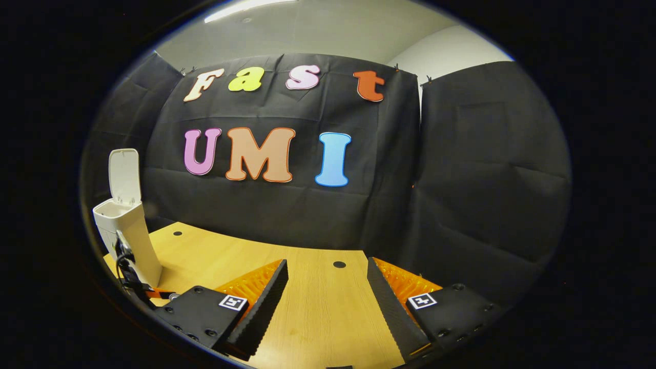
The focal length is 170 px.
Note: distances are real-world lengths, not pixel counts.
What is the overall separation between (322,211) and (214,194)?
594 millimetres

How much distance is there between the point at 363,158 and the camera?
813mm

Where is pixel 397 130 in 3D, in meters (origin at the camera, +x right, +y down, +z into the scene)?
(0.419, -0.430, 0.786)

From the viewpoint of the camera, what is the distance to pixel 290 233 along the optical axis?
0.84m

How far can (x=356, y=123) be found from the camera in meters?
0.78

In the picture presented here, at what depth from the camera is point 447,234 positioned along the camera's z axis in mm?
579

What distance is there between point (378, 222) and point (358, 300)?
20.49 inches

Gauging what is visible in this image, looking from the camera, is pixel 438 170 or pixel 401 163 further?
pixel 401 163

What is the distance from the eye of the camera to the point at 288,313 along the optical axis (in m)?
0.35

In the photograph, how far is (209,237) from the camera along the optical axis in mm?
734

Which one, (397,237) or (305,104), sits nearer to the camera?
(305,104)

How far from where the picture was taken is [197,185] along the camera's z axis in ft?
2.56

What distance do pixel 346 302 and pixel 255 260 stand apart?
0.40 metres

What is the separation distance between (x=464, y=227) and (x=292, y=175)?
82.3 cm

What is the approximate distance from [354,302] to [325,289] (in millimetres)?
111

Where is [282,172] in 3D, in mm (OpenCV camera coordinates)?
(-188, -151, 794)

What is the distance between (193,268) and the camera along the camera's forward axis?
0.43 m

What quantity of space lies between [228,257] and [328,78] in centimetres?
116.1

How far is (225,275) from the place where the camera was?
0.46 meters

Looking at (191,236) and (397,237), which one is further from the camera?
(397,237)

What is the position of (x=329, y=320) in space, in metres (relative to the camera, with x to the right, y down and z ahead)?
(0.023, 0.360, 0.336)
